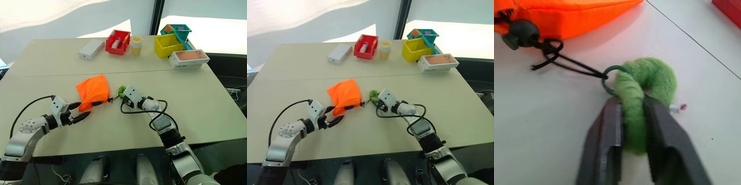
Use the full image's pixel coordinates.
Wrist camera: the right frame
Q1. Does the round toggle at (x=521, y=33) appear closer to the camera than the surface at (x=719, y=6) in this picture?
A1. yes

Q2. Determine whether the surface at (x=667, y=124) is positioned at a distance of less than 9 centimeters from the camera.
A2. yes

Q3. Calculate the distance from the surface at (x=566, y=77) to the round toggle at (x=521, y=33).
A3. 4.0 centimeters

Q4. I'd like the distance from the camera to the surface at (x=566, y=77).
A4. 11.2 centimeters

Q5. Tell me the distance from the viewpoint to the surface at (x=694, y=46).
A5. 20.5 centimeters

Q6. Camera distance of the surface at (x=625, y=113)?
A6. 7.8 centimeters

